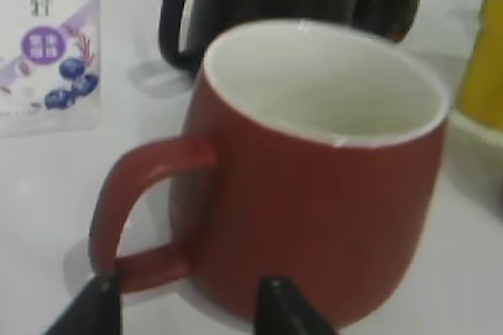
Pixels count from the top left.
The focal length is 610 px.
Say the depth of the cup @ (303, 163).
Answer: approx. 17.3 centimeters
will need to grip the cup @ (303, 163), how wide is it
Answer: approx. 9.0 centimeters
